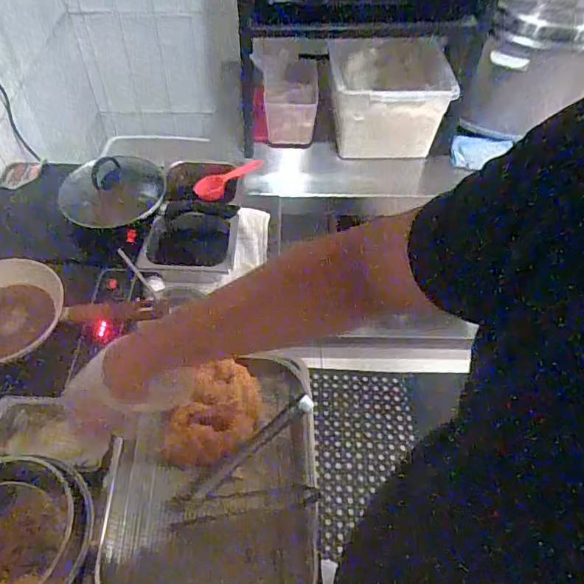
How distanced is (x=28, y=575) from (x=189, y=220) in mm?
647

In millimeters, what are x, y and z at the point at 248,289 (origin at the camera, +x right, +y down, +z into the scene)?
(-87, -5, 964)

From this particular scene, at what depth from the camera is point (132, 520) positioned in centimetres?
65.3

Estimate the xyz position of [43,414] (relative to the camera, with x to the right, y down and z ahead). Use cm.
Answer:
(-38.2, 18.9, 71.5)

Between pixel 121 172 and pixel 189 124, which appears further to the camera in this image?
pixel 189 124

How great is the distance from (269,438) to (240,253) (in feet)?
1.444

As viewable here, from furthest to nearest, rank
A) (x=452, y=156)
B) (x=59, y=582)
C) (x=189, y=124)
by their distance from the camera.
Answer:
(x=189, y=124)
(x=452, y=156)
(x=59, y=582)

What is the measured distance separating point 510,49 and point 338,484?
0.935 m

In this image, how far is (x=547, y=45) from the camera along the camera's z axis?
106.9 centimetres

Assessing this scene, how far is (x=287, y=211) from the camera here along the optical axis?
112.7 cm

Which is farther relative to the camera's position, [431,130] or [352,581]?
[431,130]

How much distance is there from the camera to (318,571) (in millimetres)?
614

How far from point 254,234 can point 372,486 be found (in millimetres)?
571

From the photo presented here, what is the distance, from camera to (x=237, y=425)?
70.0 cm

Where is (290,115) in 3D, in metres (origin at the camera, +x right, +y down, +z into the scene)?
(-0.005, -0.426, 1.189)

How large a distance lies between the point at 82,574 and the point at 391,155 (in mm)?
1082

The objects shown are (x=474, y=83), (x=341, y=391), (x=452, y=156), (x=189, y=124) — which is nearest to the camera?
(x=341, y=391)

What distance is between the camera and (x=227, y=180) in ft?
3.453

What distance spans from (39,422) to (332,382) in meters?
0.461

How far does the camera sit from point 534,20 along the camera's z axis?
108.2cm

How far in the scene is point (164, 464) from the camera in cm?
68.2

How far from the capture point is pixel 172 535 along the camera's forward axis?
2.122ft

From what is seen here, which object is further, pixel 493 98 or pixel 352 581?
pixel 493 98
